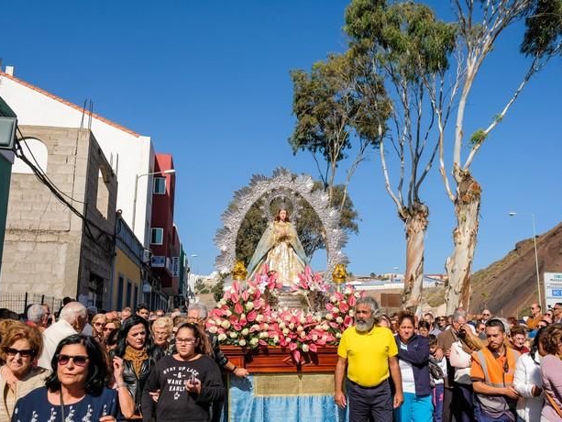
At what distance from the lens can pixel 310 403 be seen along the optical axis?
637 centimetres

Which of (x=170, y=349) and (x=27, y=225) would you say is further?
(x=27, y=225)

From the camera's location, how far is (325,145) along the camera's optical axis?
2597 cm

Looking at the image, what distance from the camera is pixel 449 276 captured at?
16.8 meters

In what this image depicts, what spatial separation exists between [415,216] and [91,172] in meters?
9.88

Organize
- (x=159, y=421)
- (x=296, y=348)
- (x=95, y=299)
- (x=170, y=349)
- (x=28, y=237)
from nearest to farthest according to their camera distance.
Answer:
(x=159, y=421)
(x=170, y=349)
(x=296, y=348)
(x=28, y=237)
(x=95, y=299)

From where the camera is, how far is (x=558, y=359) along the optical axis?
14.9 feet

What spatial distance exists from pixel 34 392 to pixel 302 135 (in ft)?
76.0

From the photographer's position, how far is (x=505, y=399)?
17.7 feet

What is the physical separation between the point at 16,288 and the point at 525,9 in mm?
16189

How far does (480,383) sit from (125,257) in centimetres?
2016

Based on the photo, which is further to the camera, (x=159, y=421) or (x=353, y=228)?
(x=353, y=228)

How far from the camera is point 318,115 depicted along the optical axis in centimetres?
2529

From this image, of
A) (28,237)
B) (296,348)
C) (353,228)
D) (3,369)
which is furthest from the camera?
(353,228)

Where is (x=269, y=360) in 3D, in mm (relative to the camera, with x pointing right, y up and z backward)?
(-115, -1577, -6366)

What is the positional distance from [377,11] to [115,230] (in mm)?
11625

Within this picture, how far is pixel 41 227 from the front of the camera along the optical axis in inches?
619

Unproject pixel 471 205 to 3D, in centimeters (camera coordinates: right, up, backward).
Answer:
(533, 17, -1684)

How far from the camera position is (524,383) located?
5147mm

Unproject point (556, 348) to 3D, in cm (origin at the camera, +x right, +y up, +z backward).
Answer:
(212, -106, -463)

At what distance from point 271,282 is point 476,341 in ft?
8.10

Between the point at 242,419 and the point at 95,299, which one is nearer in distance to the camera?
the point at 242,419

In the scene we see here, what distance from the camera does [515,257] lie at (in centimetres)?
7181
